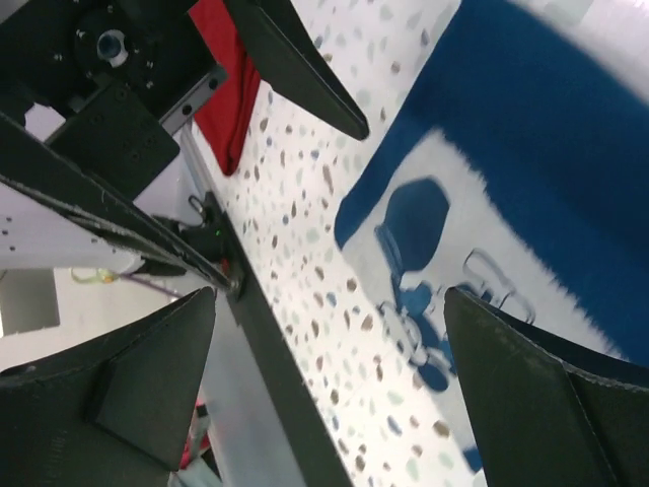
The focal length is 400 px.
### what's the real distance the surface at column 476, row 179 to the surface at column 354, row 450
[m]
0.325 m

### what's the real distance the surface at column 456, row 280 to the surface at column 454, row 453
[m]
0.151 m

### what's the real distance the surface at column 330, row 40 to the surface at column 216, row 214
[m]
0.385 m

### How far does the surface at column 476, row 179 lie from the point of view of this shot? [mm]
222 mm

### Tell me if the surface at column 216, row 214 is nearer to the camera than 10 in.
Nope

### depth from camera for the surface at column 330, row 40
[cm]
36.1 cm

